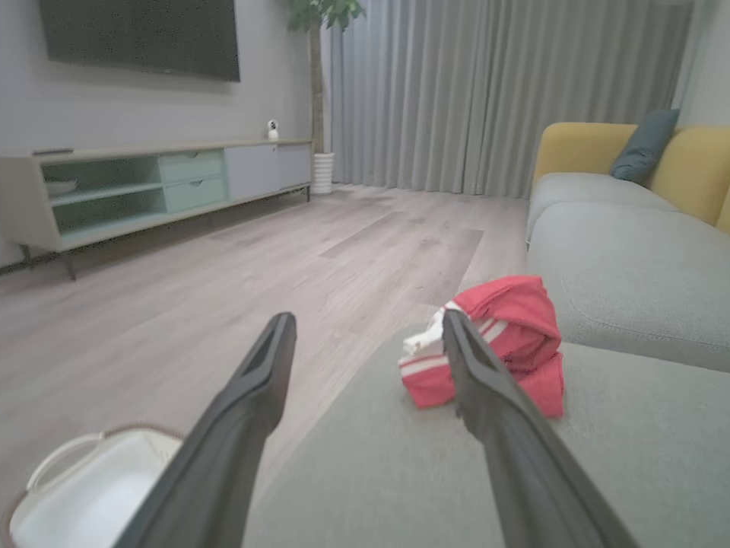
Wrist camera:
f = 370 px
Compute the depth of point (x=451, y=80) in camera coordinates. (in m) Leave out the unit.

3.484

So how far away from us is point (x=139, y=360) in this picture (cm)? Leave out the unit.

104.8

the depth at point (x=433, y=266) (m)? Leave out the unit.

1.788

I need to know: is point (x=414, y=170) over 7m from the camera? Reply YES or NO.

NO

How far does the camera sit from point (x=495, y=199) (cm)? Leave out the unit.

352.1

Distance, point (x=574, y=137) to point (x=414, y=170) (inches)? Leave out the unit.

66.0

